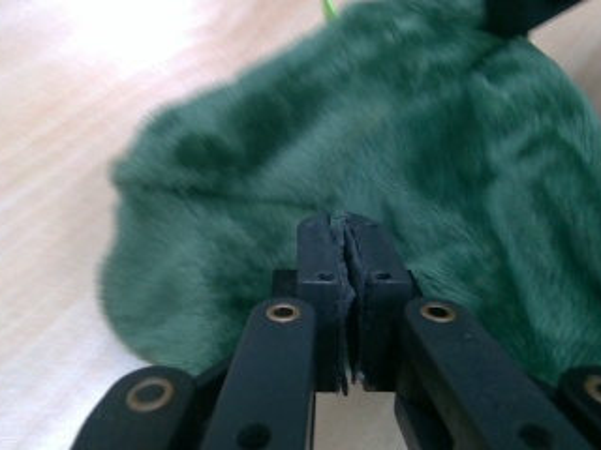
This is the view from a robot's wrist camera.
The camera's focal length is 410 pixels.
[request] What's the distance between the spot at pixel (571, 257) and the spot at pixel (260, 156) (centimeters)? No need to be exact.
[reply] Roughly 10 centimeters in a straight line.
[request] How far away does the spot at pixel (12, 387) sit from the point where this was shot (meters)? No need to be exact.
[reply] The camera is 0.13 meters from the spot at pixel (12, 387).
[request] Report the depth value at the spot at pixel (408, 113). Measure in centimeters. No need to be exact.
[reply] It's about 14 centimeters away.
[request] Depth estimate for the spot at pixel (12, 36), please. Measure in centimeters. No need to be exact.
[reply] Estimated at 20 centimeters.
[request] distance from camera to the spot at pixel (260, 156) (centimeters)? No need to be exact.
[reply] 13 centimeters or so.
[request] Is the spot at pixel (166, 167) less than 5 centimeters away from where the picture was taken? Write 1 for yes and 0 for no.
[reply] 0
